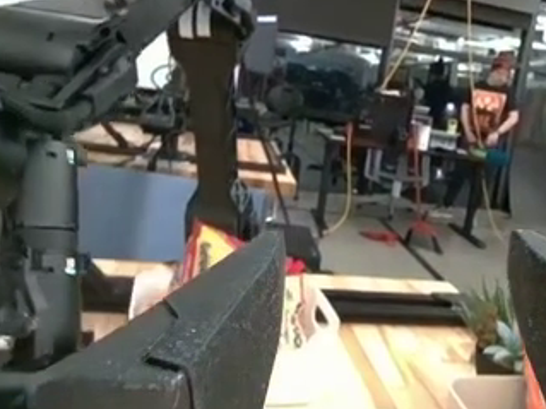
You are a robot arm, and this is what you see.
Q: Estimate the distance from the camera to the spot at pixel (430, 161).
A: Roughly 15.2 ft.
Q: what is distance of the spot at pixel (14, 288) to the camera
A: Close to 0.9 ft.
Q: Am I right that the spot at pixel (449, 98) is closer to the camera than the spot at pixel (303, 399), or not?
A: No
